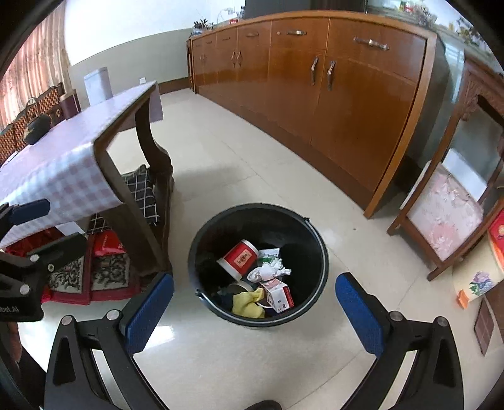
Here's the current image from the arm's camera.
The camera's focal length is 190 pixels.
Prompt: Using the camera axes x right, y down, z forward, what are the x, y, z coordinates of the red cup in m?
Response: -0.027, 0.091, 0.407

